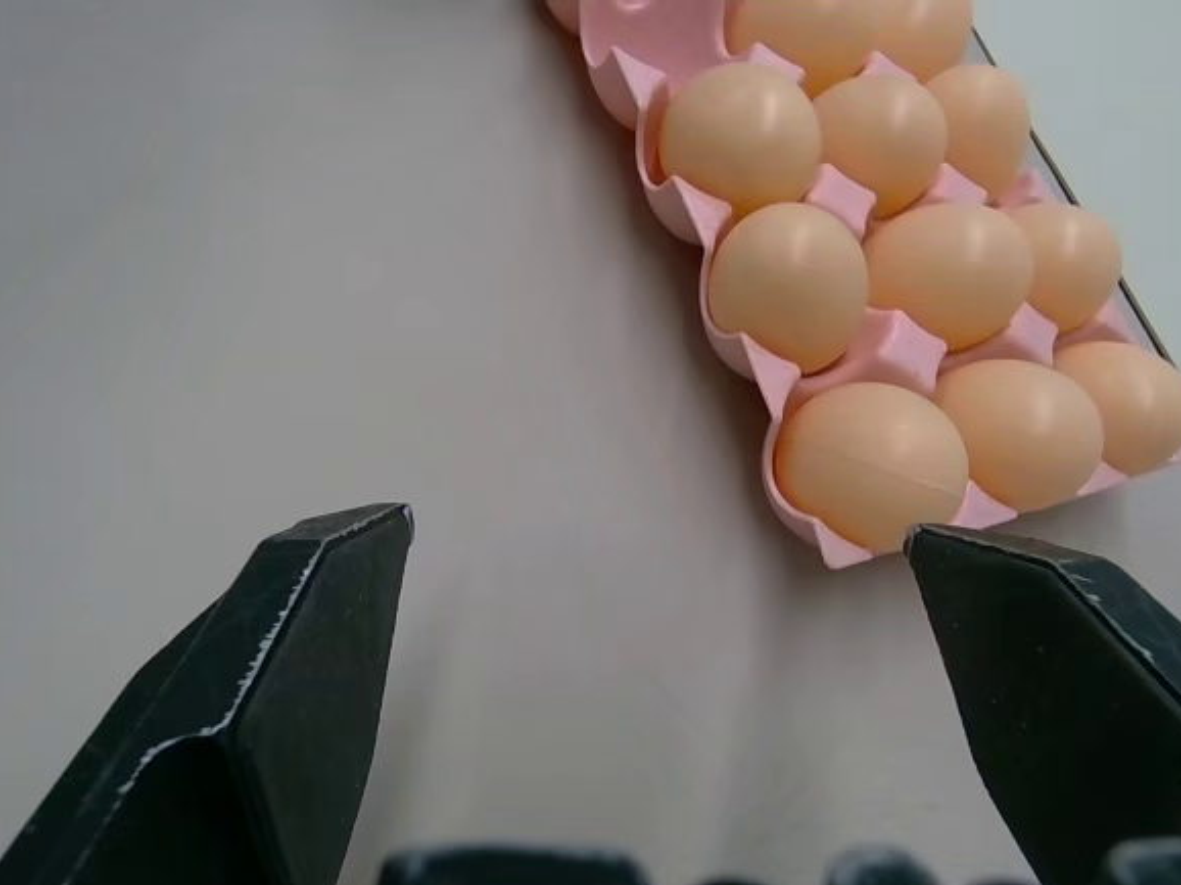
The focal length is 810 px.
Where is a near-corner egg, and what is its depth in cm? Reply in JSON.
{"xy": [1145, 403], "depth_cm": 20.9}
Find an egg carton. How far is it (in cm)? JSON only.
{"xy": [891, 352], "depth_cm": 19.7}
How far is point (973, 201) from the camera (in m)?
0.23
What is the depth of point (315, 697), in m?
0.07
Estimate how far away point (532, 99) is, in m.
0.24
